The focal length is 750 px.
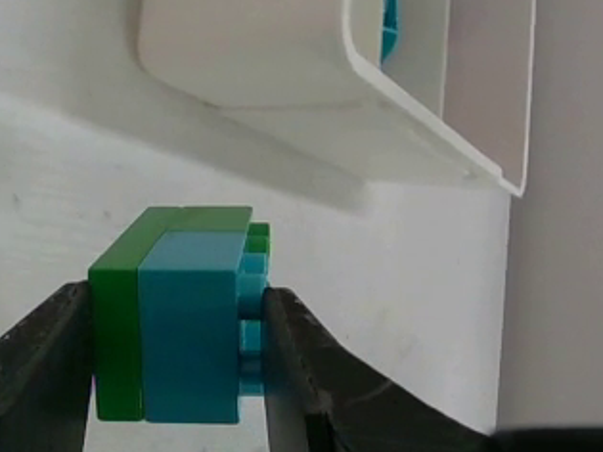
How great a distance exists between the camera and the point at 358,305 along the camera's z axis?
47.7 centimetres

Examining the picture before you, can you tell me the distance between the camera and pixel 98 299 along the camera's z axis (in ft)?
0.450

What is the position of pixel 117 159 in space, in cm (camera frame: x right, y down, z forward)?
(-6.9, -2.5, 27.5)

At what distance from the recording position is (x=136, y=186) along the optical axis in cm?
28.5

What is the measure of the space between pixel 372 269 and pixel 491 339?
32.6 centimetres

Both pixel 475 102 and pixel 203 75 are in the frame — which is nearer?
pixel 203 75

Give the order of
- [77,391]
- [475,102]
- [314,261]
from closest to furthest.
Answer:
[77,391], [314,261], [475,102]

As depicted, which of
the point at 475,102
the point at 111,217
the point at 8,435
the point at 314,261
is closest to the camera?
the point at 8,435

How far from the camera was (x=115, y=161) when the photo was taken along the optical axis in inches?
10.78

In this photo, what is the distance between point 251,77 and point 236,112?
0.183ft

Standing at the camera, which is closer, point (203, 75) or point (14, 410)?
point (14, 410)

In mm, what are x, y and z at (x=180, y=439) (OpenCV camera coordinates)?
(-52, 91, 316)

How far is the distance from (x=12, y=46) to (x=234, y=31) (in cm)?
7.3

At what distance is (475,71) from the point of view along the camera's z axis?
1.544ft

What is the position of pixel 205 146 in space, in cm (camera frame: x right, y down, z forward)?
(-4.2, -3.5, 32.6)

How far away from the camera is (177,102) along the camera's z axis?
306mm

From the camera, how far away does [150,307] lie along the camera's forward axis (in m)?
0.138

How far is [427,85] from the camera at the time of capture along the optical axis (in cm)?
39.4

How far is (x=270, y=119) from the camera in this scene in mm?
329

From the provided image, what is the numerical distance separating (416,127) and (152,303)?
0.606 feet

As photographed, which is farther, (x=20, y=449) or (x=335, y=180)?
(x=335, y=180)

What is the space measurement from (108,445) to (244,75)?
0.146 meters

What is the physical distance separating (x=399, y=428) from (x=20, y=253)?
0.185 metres
